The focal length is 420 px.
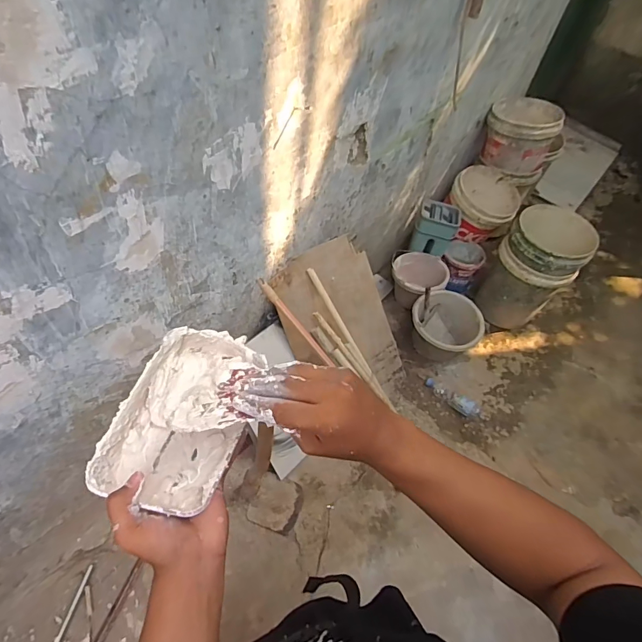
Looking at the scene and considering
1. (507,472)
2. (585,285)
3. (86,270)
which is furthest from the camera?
(585,285)

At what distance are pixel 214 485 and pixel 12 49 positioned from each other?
534 mm

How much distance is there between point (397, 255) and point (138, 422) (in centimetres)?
188.4

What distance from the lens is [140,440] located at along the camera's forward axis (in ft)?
1.289

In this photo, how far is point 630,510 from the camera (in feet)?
5.603

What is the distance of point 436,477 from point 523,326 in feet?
6.724

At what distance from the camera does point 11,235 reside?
0.581 metres

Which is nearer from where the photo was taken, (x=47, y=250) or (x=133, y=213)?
(x=47, y=250)

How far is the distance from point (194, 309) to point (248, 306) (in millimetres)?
251

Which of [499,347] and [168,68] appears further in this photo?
[499,347]

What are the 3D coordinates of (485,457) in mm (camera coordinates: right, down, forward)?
(670, 564, 1724)

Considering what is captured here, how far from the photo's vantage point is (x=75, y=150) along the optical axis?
1.955ft

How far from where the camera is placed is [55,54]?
1.681 feet

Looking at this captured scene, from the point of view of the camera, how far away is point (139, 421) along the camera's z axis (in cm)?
40.5

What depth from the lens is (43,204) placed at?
1.957 ft

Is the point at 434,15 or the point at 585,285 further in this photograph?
the point at 585,285

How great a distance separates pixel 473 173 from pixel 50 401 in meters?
2.314

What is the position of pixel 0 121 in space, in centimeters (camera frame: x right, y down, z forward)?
(-38.8, -24.0, 50.2)

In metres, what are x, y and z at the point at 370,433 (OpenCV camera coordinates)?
(0.043, 0.100, 0.367)

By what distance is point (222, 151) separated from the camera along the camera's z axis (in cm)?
83.8

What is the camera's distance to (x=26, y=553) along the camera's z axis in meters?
1.027

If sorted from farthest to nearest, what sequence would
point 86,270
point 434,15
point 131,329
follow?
point 434,15
point 131,329
point 86,270

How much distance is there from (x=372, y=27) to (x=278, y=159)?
0.371 meters
